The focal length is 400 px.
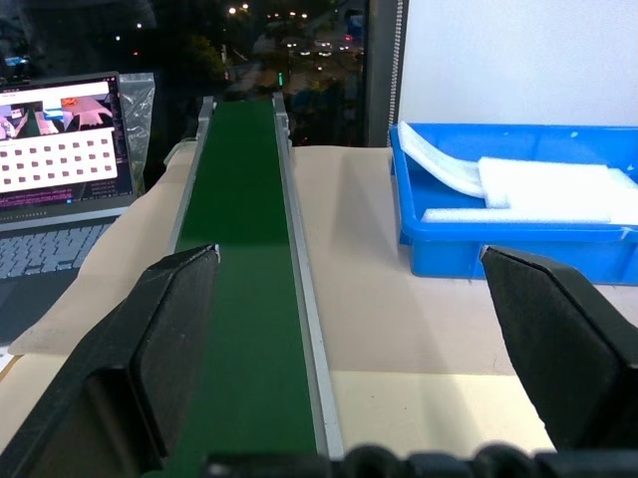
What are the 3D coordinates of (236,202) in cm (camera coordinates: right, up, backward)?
(-6.3, 3.0, -31.3)

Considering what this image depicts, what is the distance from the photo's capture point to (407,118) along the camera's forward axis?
664mm

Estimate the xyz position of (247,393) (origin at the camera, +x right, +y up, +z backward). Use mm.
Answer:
(-30, -68, -173)

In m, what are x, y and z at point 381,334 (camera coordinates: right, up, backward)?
(0.047, -0.068, -0.287)

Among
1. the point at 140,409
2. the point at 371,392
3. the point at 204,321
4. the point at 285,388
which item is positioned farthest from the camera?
the point at 371,392

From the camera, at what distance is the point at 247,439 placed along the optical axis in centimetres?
15.7

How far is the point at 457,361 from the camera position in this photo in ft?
0.869

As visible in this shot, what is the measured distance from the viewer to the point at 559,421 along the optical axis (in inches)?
2.80

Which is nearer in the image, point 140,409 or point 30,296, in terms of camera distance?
point 140,409

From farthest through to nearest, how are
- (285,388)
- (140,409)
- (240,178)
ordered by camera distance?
(240,178), (285,388), (140,409)

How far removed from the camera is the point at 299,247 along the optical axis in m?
0.261

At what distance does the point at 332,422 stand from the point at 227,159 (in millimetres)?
278

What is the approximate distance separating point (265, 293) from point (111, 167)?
0.441 m

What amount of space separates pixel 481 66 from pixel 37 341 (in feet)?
2.168

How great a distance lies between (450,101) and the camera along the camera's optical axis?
64.0 cm

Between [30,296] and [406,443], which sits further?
[30,296]

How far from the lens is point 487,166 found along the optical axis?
1.430ft

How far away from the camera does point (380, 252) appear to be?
0.363 meters

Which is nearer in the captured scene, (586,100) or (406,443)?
(406,443)

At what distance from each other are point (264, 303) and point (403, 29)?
1.793 feet

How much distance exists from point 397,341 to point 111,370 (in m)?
0.245

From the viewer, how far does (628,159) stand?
462 millimetres

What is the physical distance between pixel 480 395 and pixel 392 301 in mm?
96
